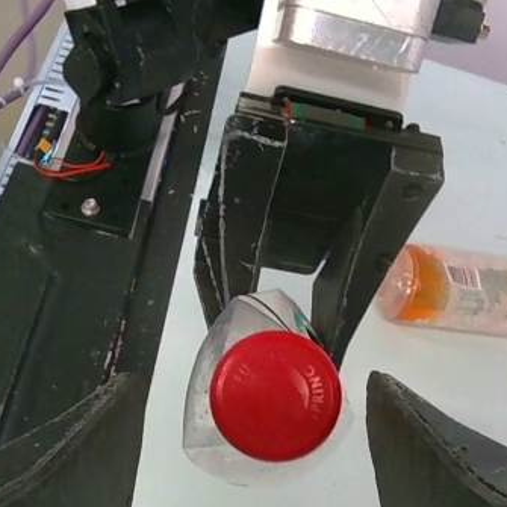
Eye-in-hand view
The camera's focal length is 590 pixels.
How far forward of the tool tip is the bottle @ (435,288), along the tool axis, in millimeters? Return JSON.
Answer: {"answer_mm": 235}
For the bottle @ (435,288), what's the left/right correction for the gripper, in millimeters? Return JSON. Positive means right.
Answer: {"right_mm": 143}
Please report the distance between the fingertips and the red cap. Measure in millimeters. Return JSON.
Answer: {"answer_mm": 12}
